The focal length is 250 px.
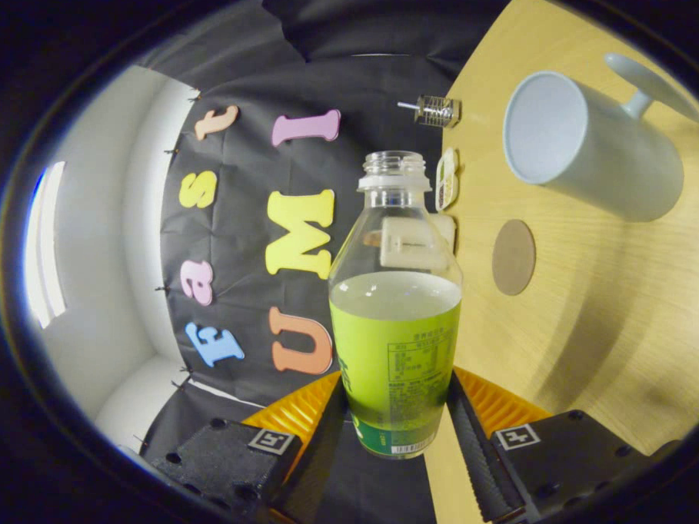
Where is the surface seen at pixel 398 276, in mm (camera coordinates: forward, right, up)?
(93, 19, -6)

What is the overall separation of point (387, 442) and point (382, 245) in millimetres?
127

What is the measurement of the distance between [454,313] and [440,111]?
58.3cm

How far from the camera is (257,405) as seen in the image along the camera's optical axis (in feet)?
2.93

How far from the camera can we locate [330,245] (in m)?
0.82

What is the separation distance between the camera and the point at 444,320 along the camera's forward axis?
0.09 metres

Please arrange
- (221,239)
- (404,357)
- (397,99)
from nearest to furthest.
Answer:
(404,357), (397,99), (221,239)

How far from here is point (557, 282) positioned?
0.16 meters

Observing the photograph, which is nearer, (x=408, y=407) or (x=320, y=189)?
(x=408, y=407)

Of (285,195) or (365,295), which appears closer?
(365,295)

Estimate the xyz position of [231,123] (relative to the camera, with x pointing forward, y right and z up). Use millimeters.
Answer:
(829, -571, 697)

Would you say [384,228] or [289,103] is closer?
[384,228]

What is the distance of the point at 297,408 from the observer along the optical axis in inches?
3.74

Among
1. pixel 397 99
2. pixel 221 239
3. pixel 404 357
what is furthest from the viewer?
pixel 221 239

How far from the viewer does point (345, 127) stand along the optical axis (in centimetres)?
74.7

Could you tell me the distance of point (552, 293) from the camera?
169 mm

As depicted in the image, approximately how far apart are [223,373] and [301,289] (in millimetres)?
726

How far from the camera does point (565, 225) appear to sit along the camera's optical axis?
155mm

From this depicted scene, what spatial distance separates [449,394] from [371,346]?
0.212 feet

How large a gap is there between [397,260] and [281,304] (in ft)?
2.84

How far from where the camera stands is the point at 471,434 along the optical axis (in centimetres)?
6.4

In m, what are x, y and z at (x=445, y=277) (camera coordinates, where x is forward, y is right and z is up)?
(0.094, 0.038, -0.007)

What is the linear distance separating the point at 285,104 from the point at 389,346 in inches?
42.16
